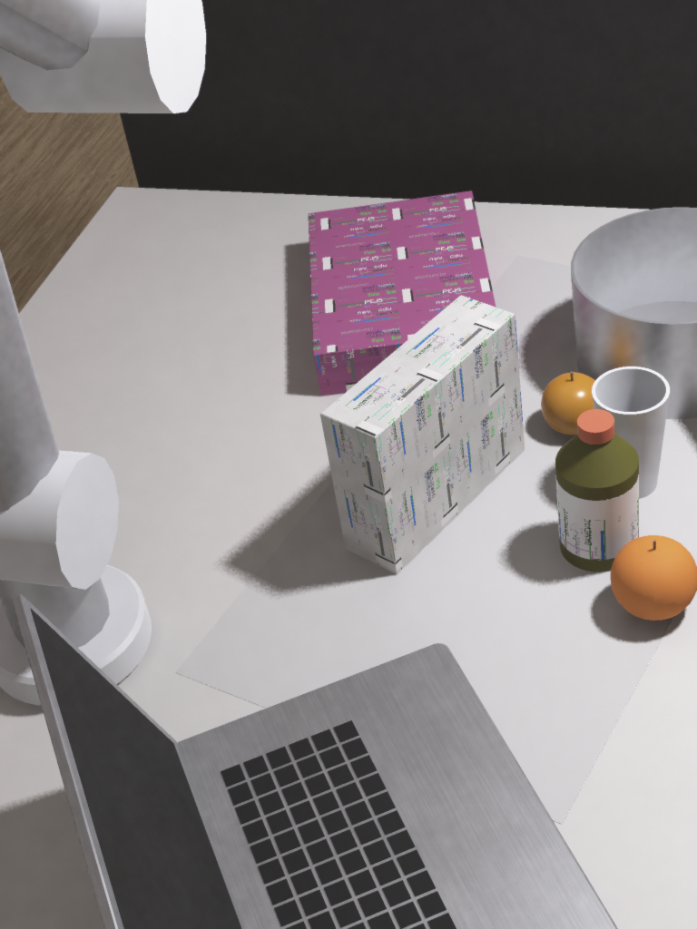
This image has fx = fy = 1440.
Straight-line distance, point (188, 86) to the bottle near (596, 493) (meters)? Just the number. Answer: 0.46
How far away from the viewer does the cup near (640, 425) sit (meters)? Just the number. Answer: 1.24
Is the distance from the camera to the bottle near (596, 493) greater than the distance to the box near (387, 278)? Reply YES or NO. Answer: NO.
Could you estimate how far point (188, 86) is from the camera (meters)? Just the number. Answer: 1.07
